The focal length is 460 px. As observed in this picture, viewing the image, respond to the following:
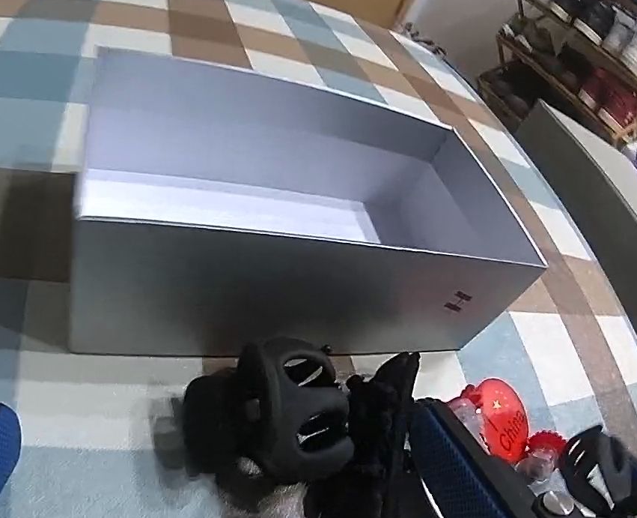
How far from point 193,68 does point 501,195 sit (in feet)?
0.48

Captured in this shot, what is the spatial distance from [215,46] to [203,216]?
0.670 ft

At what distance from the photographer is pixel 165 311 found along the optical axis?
13.1 cm

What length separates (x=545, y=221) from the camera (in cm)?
39.1

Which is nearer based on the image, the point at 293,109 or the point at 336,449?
the point at 336,449

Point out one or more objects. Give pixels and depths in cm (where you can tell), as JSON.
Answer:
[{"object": "open grey box", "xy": [289, 216], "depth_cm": 22.4}, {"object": "shoe rack", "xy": [587, 28]}]

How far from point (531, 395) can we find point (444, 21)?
7.934 ft

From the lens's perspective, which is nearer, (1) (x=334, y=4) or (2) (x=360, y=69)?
(2) (x=360, y=69)

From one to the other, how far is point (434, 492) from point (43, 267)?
0.15 metres

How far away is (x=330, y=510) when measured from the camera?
0.13m

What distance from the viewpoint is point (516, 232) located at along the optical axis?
19.5cm

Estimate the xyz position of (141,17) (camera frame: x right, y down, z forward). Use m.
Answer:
(-0.138, -0.206, 0.328)

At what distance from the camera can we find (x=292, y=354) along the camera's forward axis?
138 millimetres

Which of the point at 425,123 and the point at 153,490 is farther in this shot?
the point at 425,123

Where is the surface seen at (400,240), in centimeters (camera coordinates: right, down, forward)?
(4.6, -1.0, 25.3)

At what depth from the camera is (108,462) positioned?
0.12 metres

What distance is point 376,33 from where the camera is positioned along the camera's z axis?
22.25 inches

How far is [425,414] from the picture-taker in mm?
106
